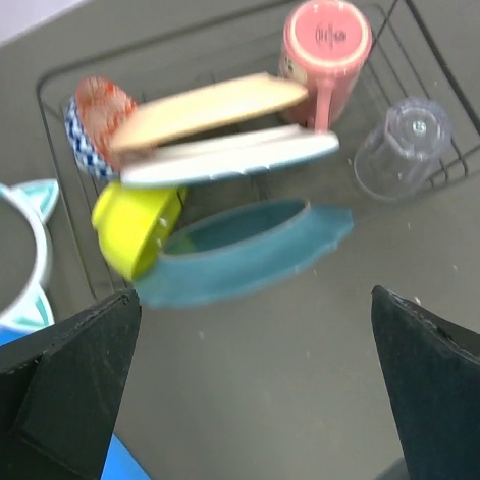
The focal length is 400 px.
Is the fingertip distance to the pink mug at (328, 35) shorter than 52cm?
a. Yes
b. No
a.
